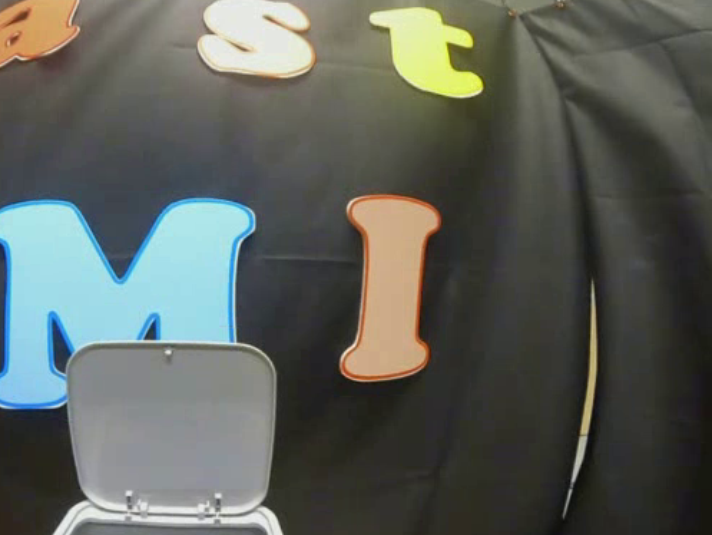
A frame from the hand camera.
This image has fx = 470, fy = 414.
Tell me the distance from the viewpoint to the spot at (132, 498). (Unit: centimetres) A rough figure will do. 34
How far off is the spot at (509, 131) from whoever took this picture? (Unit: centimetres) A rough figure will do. 75
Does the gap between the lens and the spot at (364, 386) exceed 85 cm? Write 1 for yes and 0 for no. 0
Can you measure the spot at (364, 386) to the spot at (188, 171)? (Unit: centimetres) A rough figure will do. 41
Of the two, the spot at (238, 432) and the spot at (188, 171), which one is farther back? spot at (188, 171)
